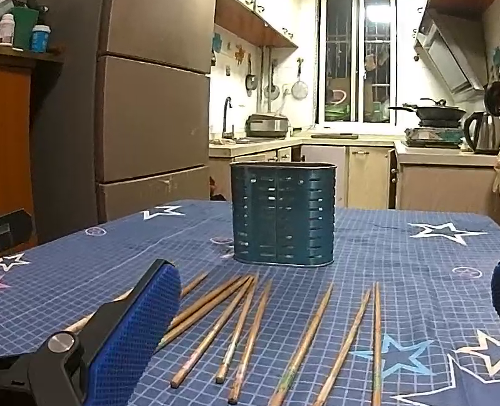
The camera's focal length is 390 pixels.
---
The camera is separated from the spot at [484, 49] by 186.8 cm.
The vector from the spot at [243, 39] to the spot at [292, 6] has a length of 54.3 cm.
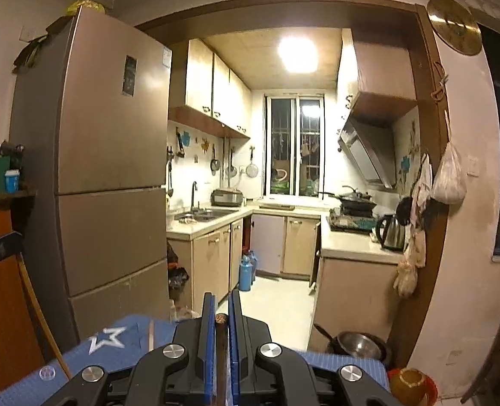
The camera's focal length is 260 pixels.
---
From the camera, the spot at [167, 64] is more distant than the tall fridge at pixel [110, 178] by 24.4 cm.
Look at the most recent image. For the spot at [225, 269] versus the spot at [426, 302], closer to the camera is the spot at [426, 302].
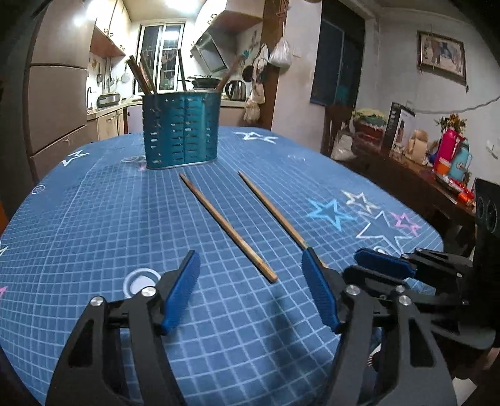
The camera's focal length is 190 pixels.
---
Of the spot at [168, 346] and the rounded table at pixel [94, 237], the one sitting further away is the rounded table at pixel [94, 237].
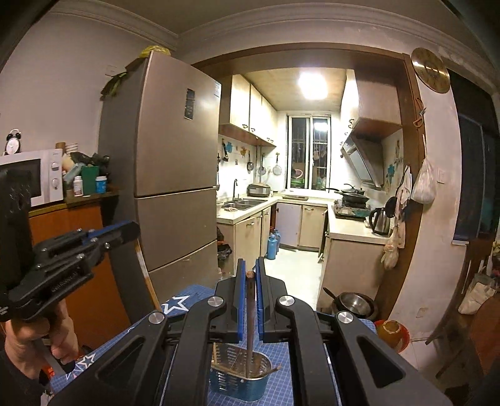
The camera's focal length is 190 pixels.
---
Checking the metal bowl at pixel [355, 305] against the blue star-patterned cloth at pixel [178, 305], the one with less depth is the blue star-patterned cloth.
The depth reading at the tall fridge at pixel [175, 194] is 88.8 cm.
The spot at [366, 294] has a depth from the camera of 130.2 cm.
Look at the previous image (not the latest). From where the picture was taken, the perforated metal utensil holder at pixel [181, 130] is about 30.4 cm away.
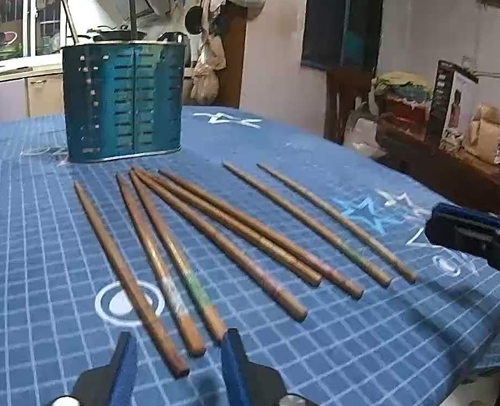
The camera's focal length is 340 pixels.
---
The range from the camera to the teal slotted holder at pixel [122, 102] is 34.8 cm.
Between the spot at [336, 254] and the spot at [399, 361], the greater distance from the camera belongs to the spot at [336, 254].
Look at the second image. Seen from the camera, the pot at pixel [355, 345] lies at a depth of 126.8 cm.
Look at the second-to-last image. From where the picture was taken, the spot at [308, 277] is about 215.8 cm away.
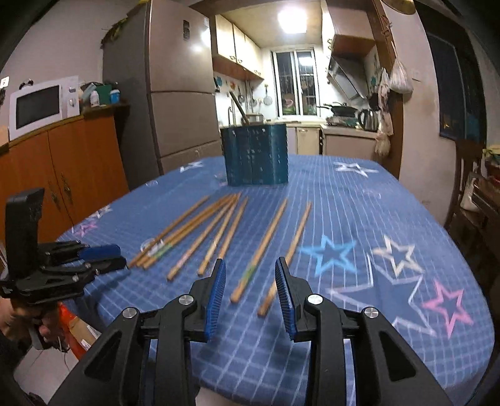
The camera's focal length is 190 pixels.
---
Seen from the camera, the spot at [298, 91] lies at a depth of 289.5 cm.
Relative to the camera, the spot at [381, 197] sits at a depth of 32.5 cm.
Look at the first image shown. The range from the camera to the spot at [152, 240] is 65.5 cm.
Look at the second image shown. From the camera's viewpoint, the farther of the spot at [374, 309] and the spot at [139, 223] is the spot at [374, 309].
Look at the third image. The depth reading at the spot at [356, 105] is 179.2 cm.
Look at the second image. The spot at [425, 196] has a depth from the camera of 102.6 cm.
